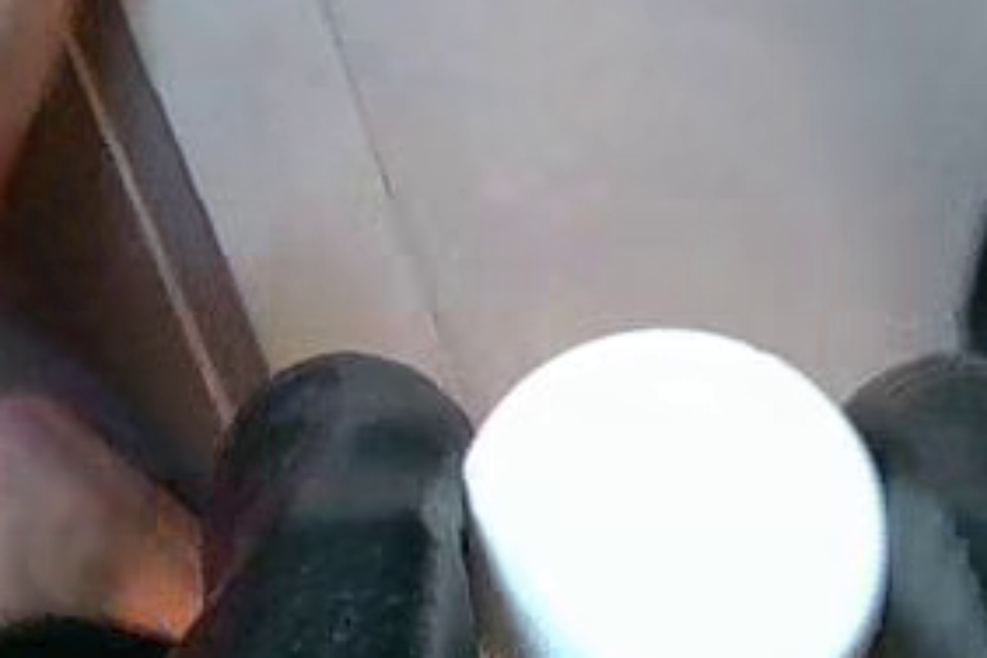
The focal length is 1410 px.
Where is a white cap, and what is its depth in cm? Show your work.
Position in the image: (677, 505)
Opposite edges: (487, 578), (884, 531)
Size in pixels = √((884 − 487)² + (578 − 531)²) = 400 px
Physical size ≈ 2.4 cm
Distance from the camera = focal length × physical size ÷ size in pixels = 1410 × 2.4 ÷ 400 = 8.5 cm
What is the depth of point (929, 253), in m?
0.61
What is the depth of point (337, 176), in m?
0.65
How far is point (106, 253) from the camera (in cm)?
67.7
